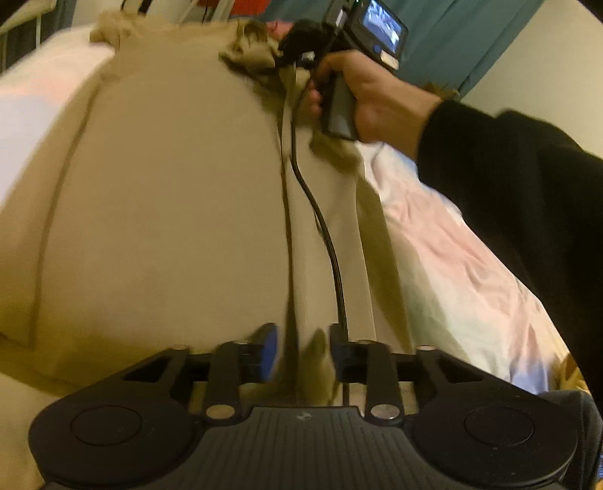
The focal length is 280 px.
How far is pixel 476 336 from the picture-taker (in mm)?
299

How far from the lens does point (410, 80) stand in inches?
58.88

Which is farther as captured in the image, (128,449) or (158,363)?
(158,363)

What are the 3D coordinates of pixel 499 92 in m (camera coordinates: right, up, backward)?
(1.307, 1.136, -1.282)

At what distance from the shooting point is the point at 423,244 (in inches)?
13.97

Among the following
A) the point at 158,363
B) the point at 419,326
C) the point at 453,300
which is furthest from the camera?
the point at 453,300

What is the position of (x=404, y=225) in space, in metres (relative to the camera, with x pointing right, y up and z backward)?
(0.134, 0.049, -0.358)

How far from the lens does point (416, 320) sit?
264 millimetres

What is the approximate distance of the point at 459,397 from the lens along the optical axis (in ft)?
0.20

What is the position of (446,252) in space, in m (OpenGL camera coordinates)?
(0.210, 0.015, -0.379)

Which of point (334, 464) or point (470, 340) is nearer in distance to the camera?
point (334, 464)

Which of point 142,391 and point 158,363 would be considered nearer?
point 142,391

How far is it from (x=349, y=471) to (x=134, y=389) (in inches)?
2.35

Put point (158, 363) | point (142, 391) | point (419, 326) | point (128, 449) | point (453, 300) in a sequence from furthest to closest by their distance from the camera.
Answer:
point (453, 300) → point (419, 326) → point (158, 363) → point (142, 391) → point (128, 449)

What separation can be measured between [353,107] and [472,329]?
29.2 cm

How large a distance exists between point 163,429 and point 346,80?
29.6 centimetres

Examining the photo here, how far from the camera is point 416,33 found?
1.19 meters

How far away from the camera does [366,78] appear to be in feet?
0.72

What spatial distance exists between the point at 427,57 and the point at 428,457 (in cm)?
204.5

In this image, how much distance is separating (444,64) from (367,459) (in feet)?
7.03

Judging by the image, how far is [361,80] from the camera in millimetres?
223

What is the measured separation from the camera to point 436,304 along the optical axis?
295mm
